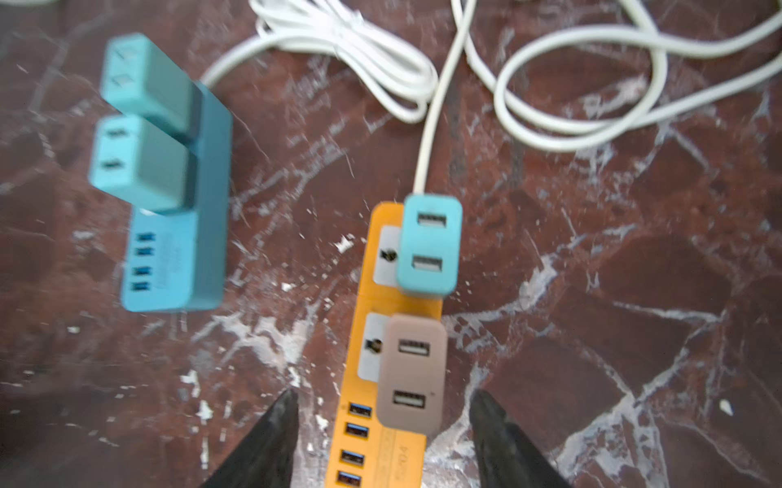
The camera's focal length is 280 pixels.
Horizontal and vertical move so the jaws point at the orange power strip?
(A) 0.4cm left; 7.0cm down
(B) 0.4cm left; 7.0cm up
(A) 0.4cm left; 7.0cm down
Is it a move to the right to line the TCP up with the teal cube plug at (x=139, y=163)?
(A) No
(B) Yes
(A) No
What depth does the camera see the teal cube plug at (x=139, y=163) at?
(A) 14.9cm
(B) 33.4cm
(C) 9.9cm
(D) 22.3cm
(A) 14.9cm
how far ahead of the gripper tips is the orange power strip along its axis
(A) 2.0cm
(B) 3.3cm
(A) 2.0cm
wrist view, how much up or down to line the jaws with the teal cube plug at (x=139, y=163)?
(A) 5.9cm down
(B) 5.9cm up
(B) 5.9cm up
